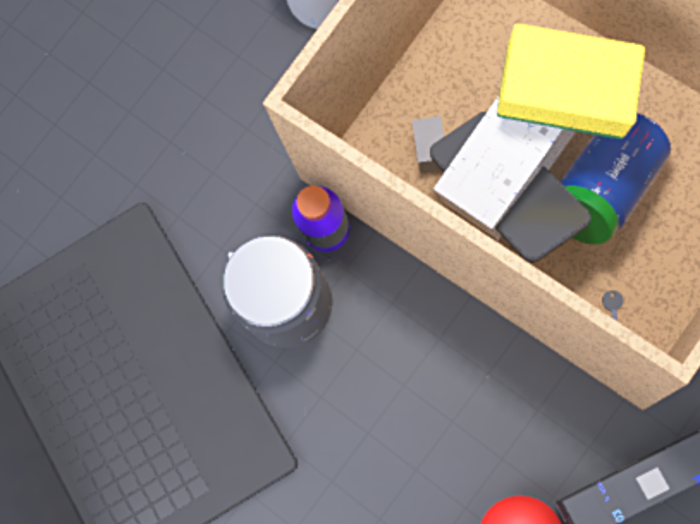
Say how far the surface at (x=85, y=322) is from the bottle at (x=320, y=219). -> 27.1 cm
Determine whether the bottle at (x=320, y=219) is positioned at a distance of less than 50 cm from the camera. (yes/no) -> no
Could you estimate how far the jar at (x=616, y=176) is from the camera? -> 102.9 cm
closest to cam between the surface at (x=607, y=114) and the surface at (x=176, y=48)? -> the surface at (x=607, y=114)
Distance from the surface at (x=368, y=59) to the jar at (x=616, y=176)? -> 25.3 cm
Work out how far the surface at (x=85, y=322) is from the camera's viewpoint. -> 113.2 cm
Give the depth of the surface at (x=554, y=181) relative to the camera. -> 102.5 cm
Estimate depth: the surface at (x=368, y=59). -> 108.0 cm
